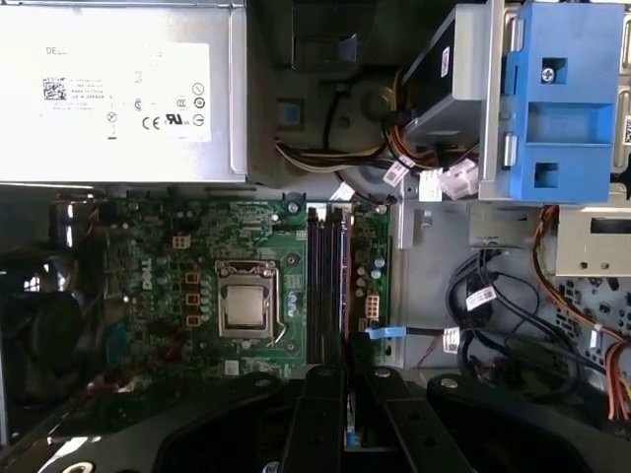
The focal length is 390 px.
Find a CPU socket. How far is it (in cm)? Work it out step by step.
Pixel: (246, 283)
Edge pixels: (246, 260), (248, 338)
Apparent size = sqrt((248 - 246)^2 + (338 - 260)^2) = 78 px
Physical size ≈ 6.6 cm
Depth = focal length * physical size / apparent size = 390 * 6.6 / 78 = 33.0 cm
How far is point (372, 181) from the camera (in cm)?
33.0
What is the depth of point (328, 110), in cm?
32.0
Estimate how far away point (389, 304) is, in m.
0.339
